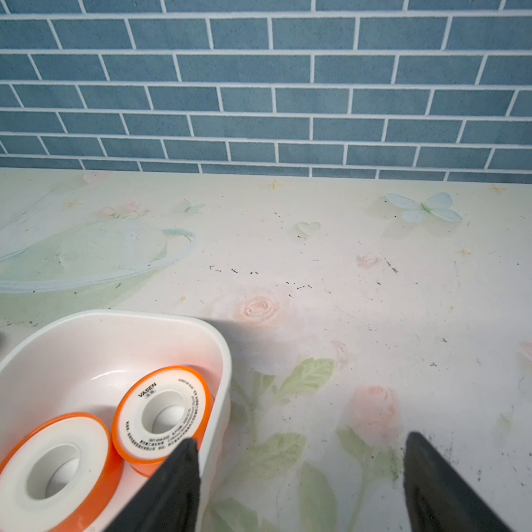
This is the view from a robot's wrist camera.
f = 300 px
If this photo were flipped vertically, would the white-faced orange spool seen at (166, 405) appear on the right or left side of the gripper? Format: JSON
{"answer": "left"}
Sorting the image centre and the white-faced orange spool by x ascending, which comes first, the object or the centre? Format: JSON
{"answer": "the object"}
